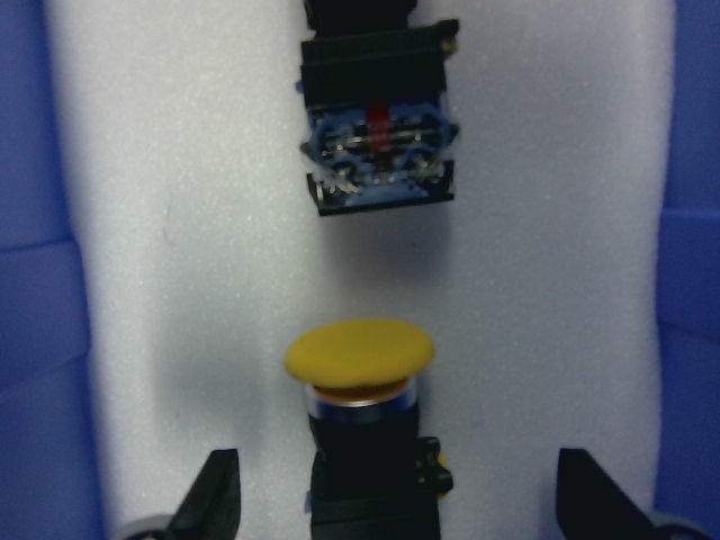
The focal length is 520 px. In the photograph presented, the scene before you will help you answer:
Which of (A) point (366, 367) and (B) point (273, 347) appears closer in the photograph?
(A) point (366, 367)

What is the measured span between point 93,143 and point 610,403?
0.17 meters

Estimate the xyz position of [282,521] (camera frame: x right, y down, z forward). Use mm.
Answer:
(-25, 78, 163)

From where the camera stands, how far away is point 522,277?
15.5 cm

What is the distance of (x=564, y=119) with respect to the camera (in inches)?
5.85

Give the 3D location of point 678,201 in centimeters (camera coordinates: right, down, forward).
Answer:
(8.8, -2.0, 14.6)

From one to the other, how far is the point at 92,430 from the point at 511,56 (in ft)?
0.53

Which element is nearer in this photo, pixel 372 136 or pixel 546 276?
pixel 372 136

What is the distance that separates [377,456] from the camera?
13.2 cm

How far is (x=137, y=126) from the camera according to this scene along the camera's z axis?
14.5 cm

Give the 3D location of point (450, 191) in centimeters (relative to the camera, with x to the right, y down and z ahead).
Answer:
(2.1, -1.9, 12.4)

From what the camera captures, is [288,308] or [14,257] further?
[288,308]

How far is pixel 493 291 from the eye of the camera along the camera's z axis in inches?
6.12

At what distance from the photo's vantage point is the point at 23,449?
0.12 metres

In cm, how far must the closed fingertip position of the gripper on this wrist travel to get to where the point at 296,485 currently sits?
3.4

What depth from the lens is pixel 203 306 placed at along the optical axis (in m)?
0.15

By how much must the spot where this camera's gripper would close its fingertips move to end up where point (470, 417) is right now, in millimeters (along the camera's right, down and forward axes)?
(21, -13, 1)

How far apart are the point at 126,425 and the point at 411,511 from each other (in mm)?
88

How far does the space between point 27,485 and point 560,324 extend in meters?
0.15

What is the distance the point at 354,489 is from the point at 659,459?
0.10 metres

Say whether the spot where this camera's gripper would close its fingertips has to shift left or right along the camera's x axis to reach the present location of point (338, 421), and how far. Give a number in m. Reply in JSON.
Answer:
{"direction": "left", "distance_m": 0.019}

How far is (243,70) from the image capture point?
0.474ft

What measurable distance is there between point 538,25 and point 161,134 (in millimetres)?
109

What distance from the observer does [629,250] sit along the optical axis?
0.15 meters

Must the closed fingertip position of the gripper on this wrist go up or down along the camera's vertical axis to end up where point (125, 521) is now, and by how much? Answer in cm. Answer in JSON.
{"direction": "down", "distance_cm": 2.0}
